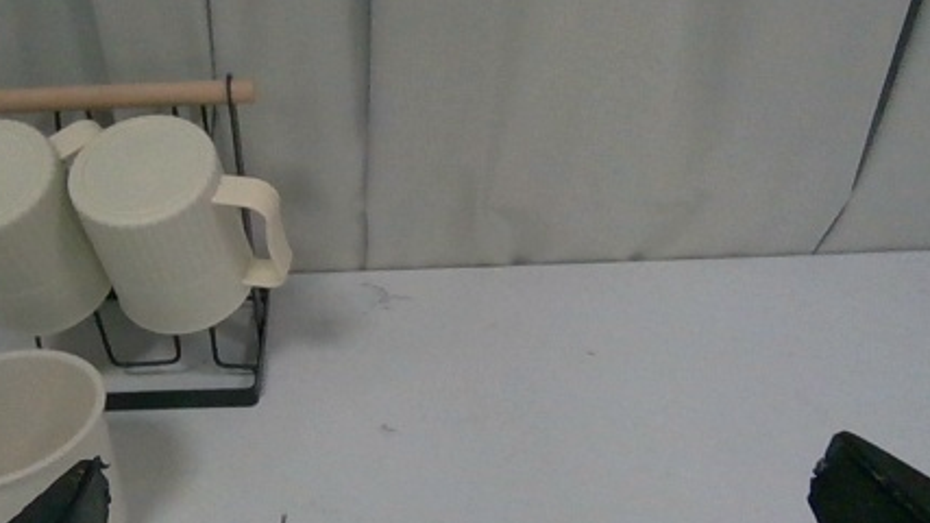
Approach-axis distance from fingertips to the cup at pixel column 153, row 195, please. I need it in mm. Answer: Around 304 millimetres
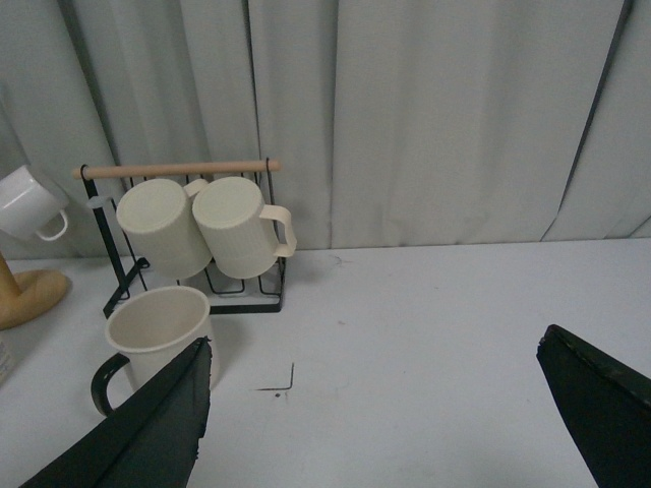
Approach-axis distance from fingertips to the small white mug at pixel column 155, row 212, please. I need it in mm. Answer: Around 305 millimetres
